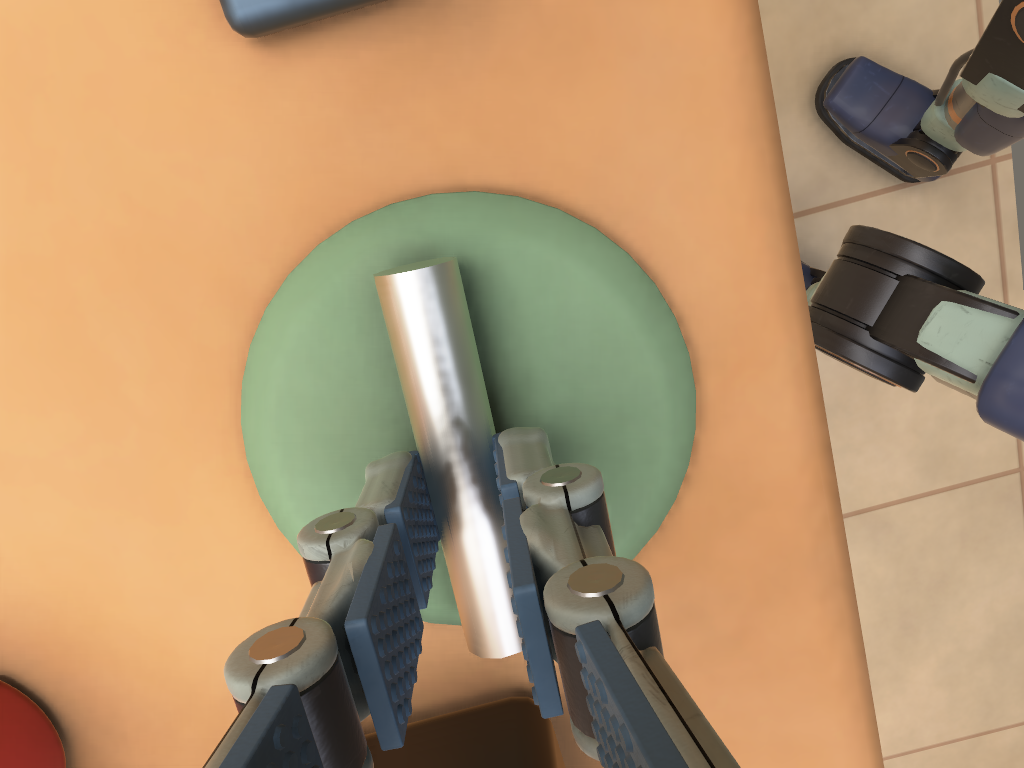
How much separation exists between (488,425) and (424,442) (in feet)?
0.052

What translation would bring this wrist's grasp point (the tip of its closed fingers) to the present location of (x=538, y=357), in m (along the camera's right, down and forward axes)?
(0.017, -0.037, 0.024)

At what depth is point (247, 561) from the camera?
0.216m

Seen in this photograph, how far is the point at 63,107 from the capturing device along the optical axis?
18.2 cm

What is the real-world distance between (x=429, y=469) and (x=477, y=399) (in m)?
0.021

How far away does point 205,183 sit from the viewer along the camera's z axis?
188mm

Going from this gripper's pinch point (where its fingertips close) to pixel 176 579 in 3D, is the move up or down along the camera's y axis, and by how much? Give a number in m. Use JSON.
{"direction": "down", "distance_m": 0.026}

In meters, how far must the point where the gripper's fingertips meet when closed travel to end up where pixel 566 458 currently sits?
0.042

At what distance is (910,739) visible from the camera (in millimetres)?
1218

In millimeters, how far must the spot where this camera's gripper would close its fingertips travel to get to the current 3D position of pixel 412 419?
28

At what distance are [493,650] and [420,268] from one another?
0.321 feet

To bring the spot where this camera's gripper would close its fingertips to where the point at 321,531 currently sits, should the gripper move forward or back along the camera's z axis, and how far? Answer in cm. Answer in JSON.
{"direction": "back", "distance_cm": 2.3}

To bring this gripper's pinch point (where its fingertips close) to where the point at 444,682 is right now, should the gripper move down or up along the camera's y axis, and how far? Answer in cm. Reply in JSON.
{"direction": "down", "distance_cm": 6.0}

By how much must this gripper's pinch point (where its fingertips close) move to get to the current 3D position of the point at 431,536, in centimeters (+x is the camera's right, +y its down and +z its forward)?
(-0.9, 0.6, 1.1)

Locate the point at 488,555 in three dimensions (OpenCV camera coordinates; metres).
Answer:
(-0.006, 0.042, 0.184)

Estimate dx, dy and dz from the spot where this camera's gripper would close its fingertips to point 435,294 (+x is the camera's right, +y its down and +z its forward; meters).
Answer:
(-0.006, -0.051, 0.000)

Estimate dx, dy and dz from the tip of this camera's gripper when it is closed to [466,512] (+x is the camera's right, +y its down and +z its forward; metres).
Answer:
(0.000, 0.000, 0.013)

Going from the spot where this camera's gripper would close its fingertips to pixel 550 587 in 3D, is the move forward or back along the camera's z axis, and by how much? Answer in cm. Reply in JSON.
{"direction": "back", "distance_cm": 5.8}

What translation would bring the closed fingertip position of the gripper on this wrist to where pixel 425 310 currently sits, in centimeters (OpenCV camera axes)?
(-0.9, -4.7, 0.0)

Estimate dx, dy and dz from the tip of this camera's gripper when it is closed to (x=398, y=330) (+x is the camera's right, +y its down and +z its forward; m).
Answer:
(-0.015, -0.043, 0.003)
